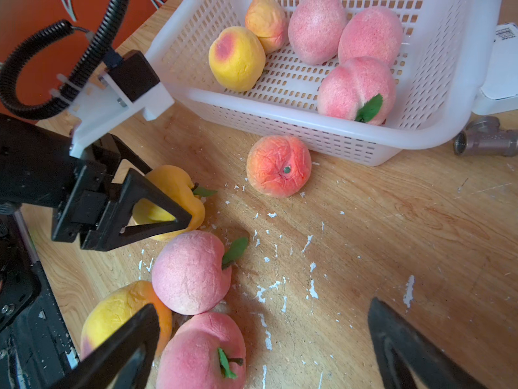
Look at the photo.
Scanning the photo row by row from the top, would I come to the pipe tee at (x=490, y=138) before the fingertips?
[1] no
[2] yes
2
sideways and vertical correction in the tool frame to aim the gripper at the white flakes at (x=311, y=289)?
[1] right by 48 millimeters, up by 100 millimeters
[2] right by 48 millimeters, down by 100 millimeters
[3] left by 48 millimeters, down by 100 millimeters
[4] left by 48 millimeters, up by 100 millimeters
2
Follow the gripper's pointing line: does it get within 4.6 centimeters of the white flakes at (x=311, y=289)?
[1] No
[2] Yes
1
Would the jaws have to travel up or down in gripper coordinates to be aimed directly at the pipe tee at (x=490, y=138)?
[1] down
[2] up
2
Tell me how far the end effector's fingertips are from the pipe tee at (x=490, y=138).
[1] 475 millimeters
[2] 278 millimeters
2
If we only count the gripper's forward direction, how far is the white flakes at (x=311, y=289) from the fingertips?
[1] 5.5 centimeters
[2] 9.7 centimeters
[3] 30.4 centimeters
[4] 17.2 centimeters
2
